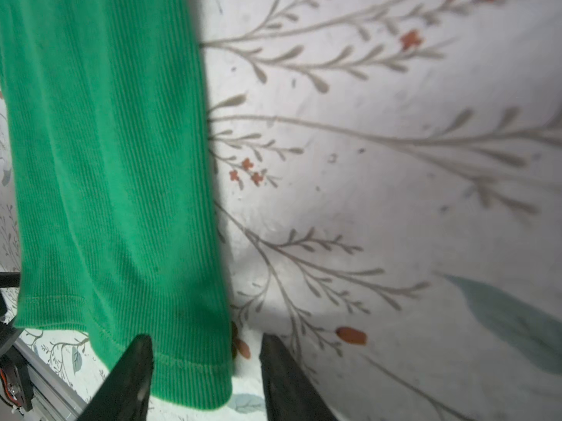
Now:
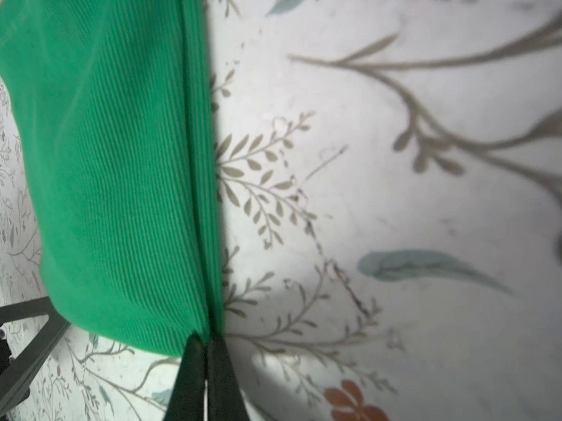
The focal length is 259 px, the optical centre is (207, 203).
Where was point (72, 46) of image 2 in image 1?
out of view
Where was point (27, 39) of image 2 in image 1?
out of view
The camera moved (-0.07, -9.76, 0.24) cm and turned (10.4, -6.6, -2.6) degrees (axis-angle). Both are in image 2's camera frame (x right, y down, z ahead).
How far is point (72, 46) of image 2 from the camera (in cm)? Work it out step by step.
In image 1: out of view, so can't triangulate
Depth by eye ~ 12.4 cm
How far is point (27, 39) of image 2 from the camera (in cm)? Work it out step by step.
In image 1: out of view, so can't triangulate
Depth by eye ~ 15.8 cm
